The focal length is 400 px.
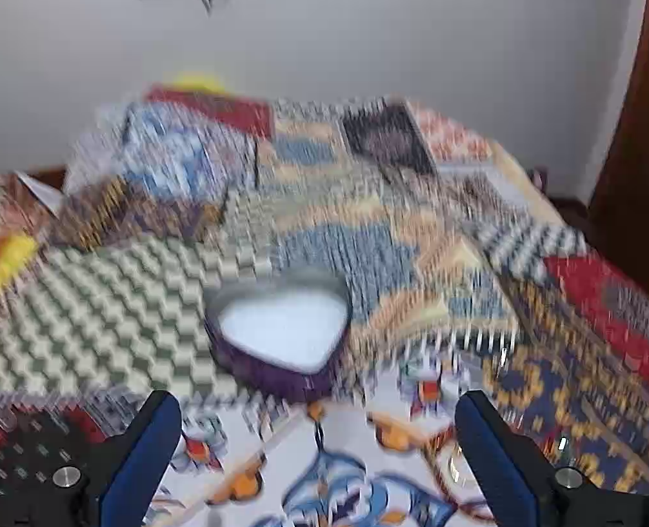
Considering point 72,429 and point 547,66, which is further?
point 547,66

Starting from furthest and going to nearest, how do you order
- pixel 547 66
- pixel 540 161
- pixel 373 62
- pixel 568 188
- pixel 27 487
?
pixel 568 188 → pixel 540 161 → pixel 547 66 → pixel 373 62 → pixel 27 487

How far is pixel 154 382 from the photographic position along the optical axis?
231mm

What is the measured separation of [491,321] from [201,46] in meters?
1.328

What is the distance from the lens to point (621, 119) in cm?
157.7

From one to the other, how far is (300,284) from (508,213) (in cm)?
42.7

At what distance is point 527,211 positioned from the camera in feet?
1.898

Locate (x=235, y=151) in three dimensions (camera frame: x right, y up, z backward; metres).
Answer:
(-0.134, 0.171, -0.576)

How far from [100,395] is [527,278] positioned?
0.344 m

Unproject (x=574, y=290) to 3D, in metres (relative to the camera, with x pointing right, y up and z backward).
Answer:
(0.236, -0.022, -0.321)

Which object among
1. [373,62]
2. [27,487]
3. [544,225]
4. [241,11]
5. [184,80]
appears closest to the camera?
[27,487]

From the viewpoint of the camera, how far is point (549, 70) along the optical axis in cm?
147.7

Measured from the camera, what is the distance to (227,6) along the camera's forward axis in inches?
43.76

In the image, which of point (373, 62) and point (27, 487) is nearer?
point (27, 487)

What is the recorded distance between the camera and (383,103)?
0.801 metres

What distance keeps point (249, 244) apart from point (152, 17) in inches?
47.23

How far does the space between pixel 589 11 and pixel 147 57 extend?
6.369ft

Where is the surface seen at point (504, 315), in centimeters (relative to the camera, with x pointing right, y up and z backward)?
(13.0, -3.5, -26.3)

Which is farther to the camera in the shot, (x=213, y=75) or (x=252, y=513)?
(x=213, y=75)

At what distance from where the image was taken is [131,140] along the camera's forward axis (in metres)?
0.486

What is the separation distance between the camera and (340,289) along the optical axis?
27.5 centimetres

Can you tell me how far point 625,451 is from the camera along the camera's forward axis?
151 millimetres

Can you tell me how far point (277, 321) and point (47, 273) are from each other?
0.225m
